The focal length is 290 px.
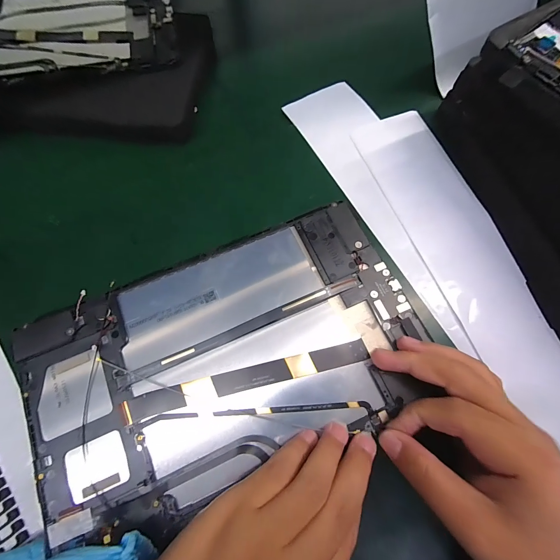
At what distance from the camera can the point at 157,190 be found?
26.4 cm

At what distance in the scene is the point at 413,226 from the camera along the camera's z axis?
23.5cm

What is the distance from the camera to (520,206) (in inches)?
8.51

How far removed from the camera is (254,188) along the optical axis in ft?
0.860

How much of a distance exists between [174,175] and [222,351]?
177 mm

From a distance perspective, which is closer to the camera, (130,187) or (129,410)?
(129,410)

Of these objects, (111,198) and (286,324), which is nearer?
(286,324)

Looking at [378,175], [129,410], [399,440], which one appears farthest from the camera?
[378,175]

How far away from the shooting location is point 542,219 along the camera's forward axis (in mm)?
201

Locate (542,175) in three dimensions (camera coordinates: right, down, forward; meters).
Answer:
(0.176, -0.070, 0.196)

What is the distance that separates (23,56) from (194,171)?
0.202 metres

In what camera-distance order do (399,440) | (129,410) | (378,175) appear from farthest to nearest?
(378,175) → (129,410) → (399,440)

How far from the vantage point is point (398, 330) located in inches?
7.27

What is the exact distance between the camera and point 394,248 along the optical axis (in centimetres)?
23.0

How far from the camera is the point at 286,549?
0.111 m

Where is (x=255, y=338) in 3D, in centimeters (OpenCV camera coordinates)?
(-1.5, 3.8, 18.1)

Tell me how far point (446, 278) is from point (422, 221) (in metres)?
0.050

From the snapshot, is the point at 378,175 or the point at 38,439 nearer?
the point at 38,439

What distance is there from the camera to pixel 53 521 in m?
0.148

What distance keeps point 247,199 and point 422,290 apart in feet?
0.537

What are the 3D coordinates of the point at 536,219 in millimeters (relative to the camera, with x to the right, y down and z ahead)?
(182, -43, 206)

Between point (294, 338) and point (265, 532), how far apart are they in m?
0.096

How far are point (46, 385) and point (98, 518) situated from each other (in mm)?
81
